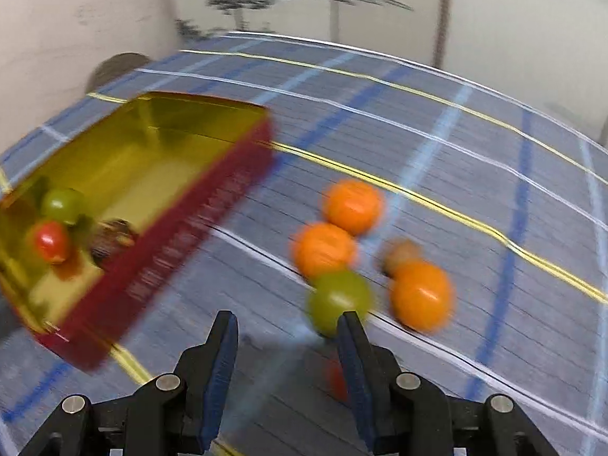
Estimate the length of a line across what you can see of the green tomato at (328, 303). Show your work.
True span ≈ 3.6 cm
Opposite edges: (307, 316), (367, 281)
Span in the image = √((367 − 307)² + (316 − 281)²) = 69 px
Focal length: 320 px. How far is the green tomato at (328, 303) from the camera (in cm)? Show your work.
Distance = focal length × true span / span in the image = 320 × 3.6 / 69 = 16.7 cm
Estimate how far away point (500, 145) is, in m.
0.296
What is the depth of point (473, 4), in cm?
52.4
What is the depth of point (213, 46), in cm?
57.8
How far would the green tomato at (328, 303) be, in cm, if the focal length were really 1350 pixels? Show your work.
Distance = focal length × true span / span in the image = 1350 × 3.6 / 69 = 70.4 cm
